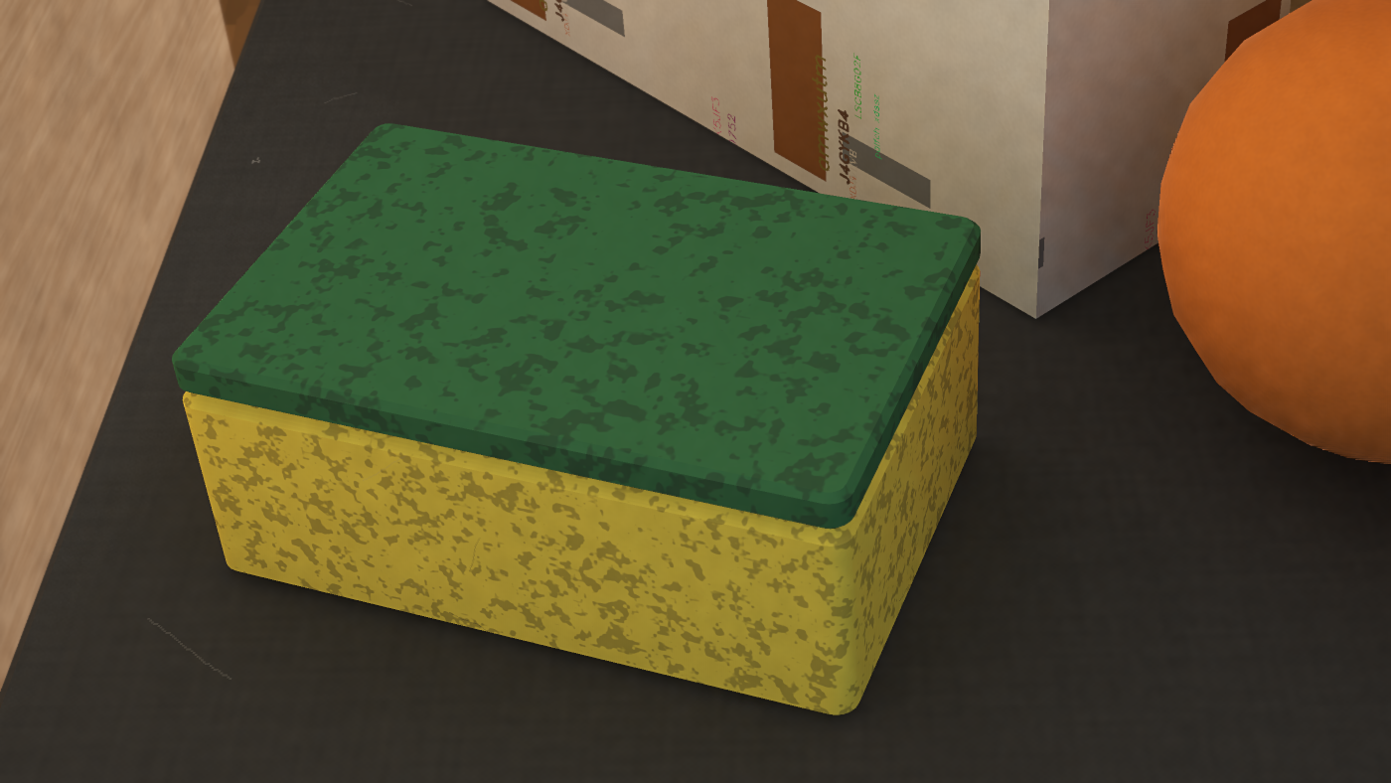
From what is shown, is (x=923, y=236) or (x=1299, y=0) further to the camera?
(x=1299, y=0)

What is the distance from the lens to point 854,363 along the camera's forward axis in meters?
0.288

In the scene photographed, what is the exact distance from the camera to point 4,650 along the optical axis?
3.721ft

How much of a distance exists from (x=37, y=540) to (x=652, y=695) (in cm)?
95.0

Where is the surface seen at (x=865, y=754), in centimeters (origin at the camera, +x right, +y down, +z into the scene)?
(2.2, 4.7, 28.9)

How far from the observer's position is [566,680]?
30.3 centimetres

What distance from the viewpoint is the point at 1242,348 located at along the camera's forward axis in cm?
30.5

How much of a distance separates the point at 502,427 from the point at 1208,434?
114mm

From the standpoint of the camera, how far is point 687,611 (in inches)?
11.43

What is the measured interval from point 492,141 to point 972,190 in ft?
0.255

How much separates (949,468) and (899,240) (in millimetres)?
35

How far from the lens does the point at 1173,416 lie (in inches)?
13.30

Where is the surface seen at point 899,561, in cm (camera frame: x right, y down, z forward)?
(2.8, 2.3, 30.1)

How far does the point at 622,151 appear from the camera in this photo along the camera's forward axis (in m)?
0.405

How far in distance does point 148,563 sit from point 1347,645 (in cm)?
17.1

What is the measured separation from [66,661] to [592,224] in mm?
96

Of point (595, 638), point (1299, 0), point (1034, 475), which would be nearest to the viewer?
point (595, 638)

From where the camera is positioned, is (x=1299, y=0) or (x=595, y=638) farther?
(x=1299, y=0)

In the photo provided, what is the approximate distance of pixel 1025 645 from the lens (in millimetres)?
303

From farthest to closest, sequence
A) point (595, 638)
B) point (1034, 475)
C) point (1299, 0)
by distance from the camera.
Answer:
point (1299, 0) > point (1034, 475) > point (595, 638)

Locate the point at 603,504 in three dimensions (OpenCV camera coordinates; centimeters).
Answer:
(-1.2, 1.4, 28.3)

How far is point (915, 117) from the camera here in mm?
358
